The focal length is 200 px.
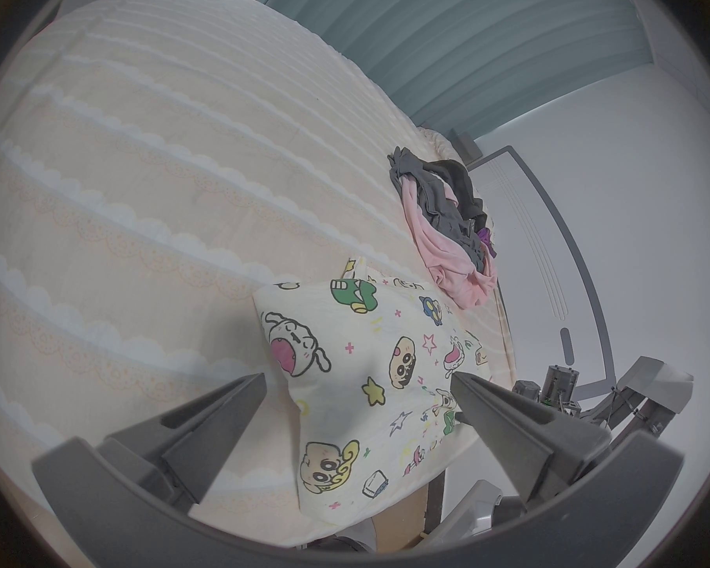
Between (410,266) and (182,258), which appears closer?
(182,258)

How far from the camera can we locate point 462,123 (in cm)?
120.0

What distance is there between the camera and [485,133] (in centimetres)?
119.9

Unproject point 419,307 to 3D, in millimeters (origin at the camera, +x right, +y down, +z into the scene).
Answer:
(72, 26, 220)

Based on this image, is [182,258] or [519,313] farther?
[519,313]

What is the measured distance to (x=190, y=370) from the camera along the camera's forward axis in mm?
95

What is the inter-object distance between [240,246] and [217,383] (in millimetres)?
100

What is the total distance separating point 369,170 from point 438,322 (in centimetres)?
28.3

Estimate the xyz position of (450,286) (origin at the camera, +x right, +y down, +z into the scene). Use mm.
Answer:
(190, 6, 383)

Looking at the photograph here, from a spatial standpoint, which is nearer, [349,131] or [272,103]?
[272,103]

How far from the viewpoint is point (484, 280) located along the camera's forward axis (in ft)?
1.329

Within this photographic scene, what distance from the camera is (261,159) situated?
0.181m

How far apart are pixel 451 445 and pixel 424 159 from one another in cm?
86.0

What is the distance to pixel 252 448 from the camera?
3.96 inches

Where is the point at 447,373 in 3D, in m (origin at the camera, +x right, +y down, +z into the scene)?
(0.111, 0.108, 0.220)

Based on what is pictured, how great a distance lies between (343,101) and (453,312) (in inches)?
21.96

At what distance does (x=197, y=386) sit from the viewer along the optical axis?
9.6 cm

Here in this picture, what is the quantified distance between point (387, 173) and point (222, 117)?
0.319 metres

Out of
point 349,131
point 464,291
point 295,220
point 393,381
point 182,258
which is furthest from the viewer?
point 464,291

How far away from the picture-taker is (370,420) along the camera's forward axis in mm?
125

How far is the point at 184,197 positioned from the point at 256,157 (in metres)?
0.092

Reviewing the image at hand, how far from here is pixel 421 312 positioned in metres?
0.217

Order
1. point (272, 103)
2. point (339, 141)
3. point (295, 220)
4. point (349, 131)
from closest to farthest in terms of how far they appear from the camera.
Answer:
point (295, 220)
point (272, 103)
point (339, 141)
point (349, 131)
